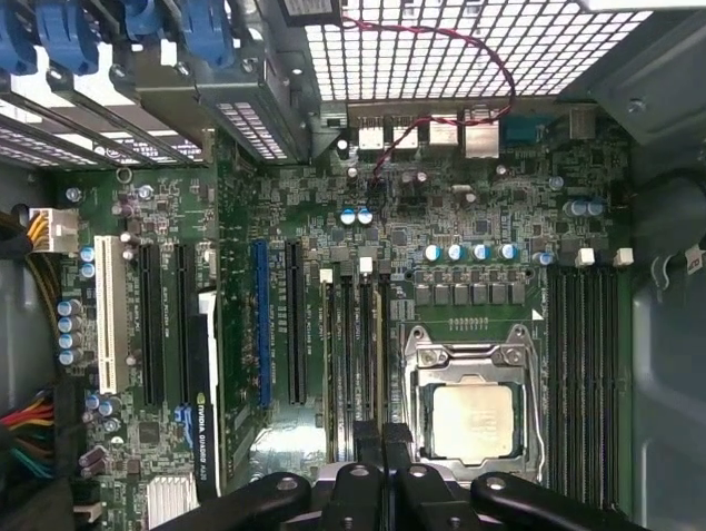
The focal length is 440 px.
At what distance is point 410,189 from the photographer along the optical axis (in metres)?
0.243

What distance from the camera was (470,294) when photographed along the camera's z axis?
243 mm

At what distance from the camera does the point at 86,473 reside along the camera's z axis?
237 mm

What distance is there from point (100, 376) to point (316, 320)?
0.392ft

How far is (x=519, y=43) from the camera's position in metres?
0.155

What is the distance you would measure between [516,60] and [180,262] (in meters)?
0.189

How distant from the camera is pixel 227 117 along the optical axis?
0.165 m

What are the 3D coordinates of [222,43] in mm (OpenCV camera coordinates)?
(-37, -63, 125)

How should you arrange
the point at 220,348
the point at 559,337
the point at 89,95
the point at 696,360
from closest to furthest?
1. the point at 89,95
2. the point at 220,348
3. the point at 696,360
4. the point at 559,337

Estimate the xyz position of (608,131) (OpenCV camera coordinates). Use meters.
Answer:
(0.142, -0.074, 0.243)

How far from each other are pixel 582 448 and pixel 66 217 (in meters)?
0.311

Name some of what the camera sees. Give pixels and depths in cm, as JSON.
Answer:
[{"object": "processor socket", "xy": [473, 416], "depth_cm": 23.7}]

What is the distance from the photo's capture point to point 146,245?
239 millimetres

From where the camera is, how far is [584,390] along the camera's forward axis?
24.2cm

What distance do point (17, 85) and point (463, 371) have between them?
226 mm

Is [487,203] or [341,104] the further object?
[487,203]

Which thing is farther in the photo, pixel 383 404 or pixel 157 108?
pixel 383 404

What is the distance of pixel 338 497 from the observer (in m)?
0.097
